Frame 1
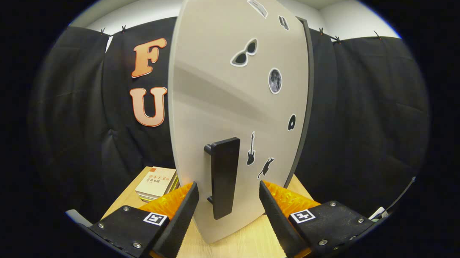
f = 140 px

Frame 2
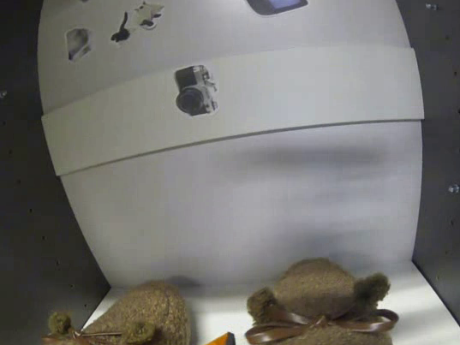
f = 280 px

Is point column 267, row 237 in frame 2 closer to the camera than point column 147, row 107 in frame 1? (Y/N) Y
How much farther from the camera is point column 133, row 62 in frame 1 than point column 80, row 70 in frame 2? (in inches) 18.3 inches
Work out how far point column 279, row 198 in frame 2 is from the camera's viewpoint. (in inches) about 8.9 inches
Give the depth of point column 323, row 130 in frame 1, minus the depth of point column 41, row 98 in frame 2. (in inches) 25.3 inches
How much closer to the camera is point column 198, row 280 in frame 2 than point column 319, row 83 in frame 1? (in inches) 20.5 inches
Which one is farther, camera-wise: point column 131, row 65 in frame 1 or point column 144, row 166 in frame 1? point column 144, row 166 in frame 1
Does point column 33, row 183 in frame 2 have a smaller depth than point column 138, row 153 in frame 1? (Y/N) Y
